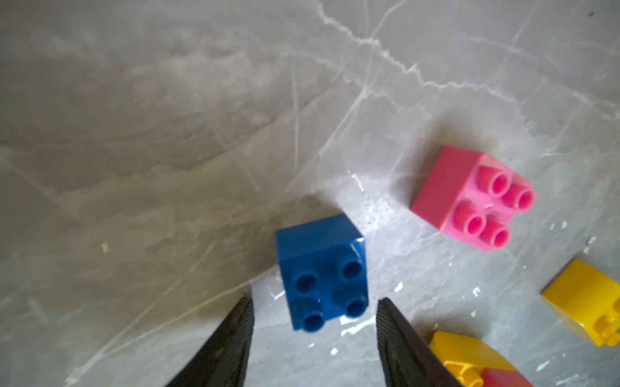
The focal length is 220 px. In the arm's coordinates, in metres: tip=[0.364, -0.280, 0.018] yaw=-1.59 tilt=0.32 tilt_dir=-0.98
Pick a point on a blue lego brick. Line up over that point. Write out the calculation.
Blue lego brick: pixel (321, 247)
Going straight down, the gripper lands at: (308, 297)
Error right in the picture ≈ 0.000 m
Error up in the picture ≈ 0.036 m
Picture right, in the arm's axes = (cos(yaw), sin(yaw)) = (cos(-1.59), sin(-1.59)) = (-0.019, -1.000)
Picture up, in the arm's axes = (-sin(yaw), cos(yaw)) = (1.000, -0.019)
Move = error right * picture right + error up * picture up = 0.000 * (-0.019, -1.000) + 0.036 * (1.000, -0.019) = (0.036, -0.001) m
Target = tip + move = (0.364, -0.280) + (0.036, -0.001) = (0.400, -0.281) m
Length of the move = sqrt(0.036^2 + (-0.001)^2) = 0.036 m
Lined up before moving (within 0.02 m)? 0.036 >= 0.02, so no
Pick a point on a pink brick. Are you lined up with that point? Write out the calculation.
Pink brick: pixel (472, 195)
Going straight down, the gripper lands at: (308, 297)
Error right in the picture ≈ 0.062 m
Error up in the picture ≈ 0.048 m
Picture right, in the arm's axes = (cos(yaw), sin(yaw)) = (cos(-1.59), sin(-1.59)) = (-0.019, -1.000)
Picture up, in the arm's axes = (-sin(yaw), cos(yaw)) = (1.000, -0.019)
Move = error right * picture right + error up * picture up = 0.062 * (-0.019, -1.000) + 0.048 * (1.000, -0.019) = (0.047, -0.063) m
Target = tip + move = (0.364, -0.280) + (0.047, -0.063) = (0.411, -0.343) m
Length of the move = sqrt(0.047^2 + (-0.063)^2) = 0.079 m
Lined up (within 0.02 m)? 0.079 >= 0.02, so no
